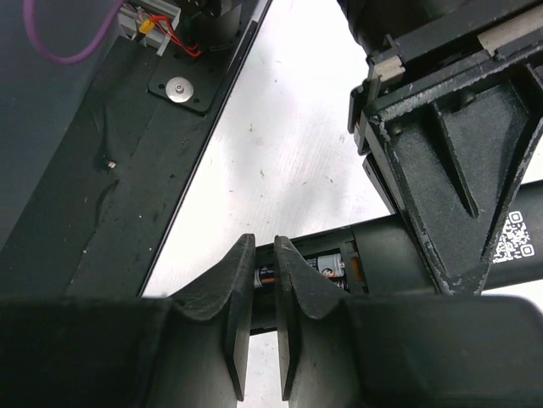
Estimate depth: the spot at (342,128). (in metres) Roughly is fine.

Maybe 0.39 metres.

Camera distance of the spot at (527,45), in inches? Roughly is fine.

Roughly 5 inches.

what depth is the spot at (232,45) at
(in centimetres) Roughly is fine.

I'd estimate 38 centimetres.

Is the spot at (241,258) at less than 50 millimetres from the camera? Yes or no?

no

